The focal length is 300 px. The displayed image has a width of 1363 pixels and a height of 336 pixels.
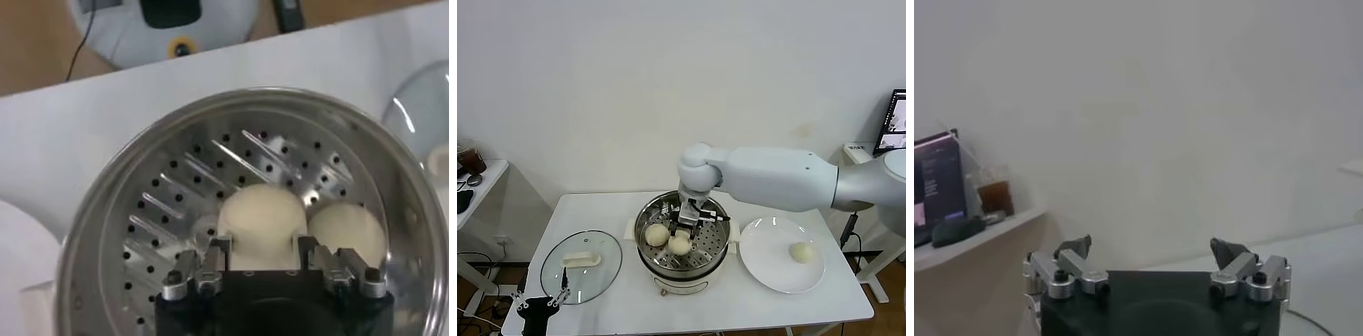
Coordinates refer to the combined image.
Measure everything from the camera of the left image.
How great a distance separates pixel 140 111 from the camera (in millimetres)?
411

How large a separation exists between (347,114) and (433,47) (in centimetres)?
37.0

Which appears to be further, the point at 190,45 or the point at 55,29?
the point at 55,29

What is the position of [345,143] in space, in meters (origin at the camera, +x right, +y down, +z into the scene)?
(0.117, -0.024, 0.282)

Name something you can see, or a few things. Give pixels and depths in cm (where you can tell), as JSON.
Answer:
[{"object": "steamed baozi", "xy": [262, 226]}, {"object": "perforated tray", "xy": [165, 215], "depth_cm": 27.1}]

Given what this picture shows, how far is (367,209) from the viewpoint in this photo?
0.287 m

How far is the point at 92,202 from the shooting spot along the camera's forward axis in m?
0.206

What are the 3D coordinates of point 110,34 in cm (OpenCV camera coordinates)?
(-31.7, -37.2, 86.4)

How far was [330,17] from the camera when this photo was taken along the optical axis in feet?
3.778

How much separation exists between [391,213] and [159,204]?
0.719 ft

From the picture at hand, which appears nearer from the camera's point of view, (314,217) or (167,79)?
(314,217)

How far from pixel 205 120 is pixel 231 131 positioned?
2.6cm

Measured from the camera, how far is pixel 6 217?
389 millimetres

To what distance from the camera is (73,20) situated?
885 millimetres

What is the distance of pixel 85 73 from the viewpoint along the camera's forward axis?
105.8 centimetres

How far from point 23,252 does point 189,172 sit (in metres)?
0.274

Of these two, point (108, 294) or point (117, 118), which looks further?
point (117, 118)

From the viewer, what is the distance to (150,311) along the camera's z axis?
0.912 ft
